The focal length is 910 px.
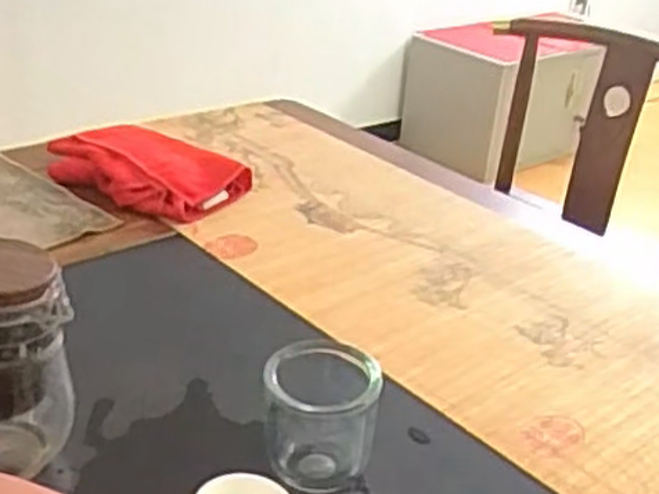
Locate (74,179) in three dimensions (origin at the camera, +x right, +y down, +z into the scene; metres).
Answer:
(-0.263, -0.070, 0.936)

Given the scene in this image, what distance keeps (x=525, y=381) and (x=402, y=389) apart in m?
0.10

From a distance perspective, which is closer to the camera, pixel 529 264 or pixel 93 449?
pixel 93 449

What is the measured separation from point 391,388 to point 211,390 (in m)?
0.13

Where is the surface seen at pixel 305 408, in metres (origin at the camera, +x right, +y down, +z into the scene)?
(-0.015, 0.099, 0.555)

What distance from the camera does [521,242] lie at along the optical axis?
0.89m

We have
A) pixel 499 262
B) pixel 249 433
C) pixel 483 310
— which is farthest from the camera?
pixel 499 262

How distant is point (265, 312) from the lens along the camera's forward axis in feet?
2.52

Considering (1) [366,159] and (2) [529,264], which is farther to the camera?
(1) [366,159]

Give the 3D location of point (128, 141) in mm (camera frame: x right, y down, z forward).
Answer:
(-216, -113, 973)

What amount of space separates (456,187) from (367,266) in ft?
0.92

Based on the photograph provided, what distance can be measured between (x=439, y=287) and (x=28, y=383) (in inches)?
15.48

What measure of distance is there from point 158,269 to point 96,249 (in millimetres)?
66

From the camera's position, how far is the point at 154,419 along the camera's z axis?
64.0cm

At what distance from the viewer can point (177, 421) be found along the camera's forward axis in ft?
2.10

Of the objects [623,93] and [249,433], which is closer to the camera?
[249,433]

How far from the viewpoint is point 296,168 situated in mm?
1034

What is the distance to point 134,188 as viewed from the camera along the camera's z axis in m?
0.90

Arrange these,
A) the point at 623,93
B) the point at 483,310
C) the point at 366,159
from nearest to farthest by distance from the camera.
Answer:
the point at 483,310, the point at 366,159, the point at 623,93

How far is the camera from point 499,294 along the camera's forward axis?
0.81 metres

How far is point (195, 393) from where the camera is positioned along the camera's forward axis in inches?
26.33

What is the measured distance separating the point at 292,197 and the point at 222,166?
81 millimetres

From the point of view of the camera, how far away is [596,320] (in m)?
0.78
